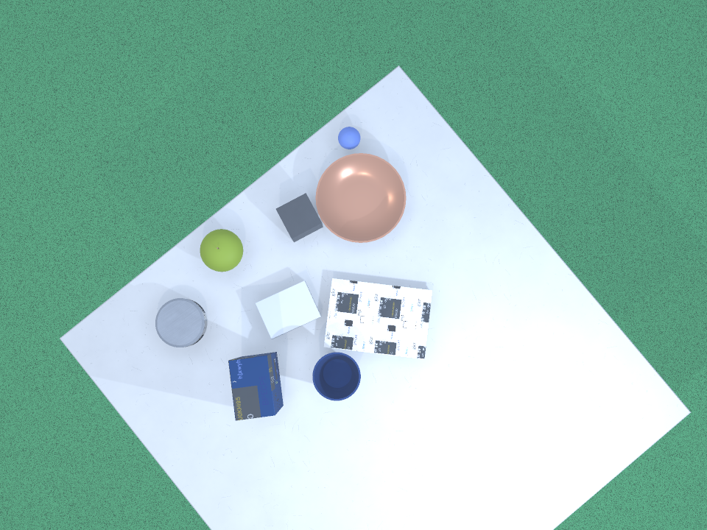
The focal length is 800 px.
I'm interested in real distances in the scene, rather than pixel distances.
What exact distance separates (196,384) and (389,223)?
44.0 centimetres

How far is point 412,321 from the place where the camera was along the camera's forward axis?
1398 mm

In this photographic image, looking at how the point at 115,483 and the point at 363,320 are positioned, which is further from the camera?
the point at 115,483

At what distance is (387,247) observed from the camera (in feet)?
4.675

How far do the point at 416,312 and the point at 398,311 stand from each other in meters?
0.031

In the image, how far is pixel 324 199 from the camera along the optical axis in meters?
1.412

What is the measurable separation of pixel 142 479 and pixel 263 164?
0.845 metres

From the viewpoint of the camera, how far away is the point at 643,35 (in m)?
2.084

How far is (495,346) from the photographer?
1.413 m

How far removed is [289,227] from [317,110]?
0.775 metres

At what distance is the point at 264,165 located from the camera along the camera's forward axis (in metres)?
2.056

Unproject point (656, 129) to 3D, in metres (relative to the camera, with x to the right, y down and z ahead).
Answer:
(0.779, -0.349, 2.066)

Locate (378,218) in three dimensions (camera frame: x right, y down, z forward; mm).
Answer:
(45, -82, 1423)

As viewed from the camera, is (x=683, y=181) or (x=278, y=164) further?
(x=683, y=181)

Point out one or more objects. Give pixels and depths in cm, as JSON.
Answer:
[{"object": "box", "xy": [255, 386], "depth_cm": 125.2}, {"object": "bowl", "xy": [361, 197], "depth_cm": 142.7}]

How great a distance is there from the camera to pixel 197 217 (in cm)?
204.5

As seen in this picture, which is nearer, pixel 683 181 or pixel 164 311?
pixel 164 311

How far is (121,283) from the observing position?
2032 mm
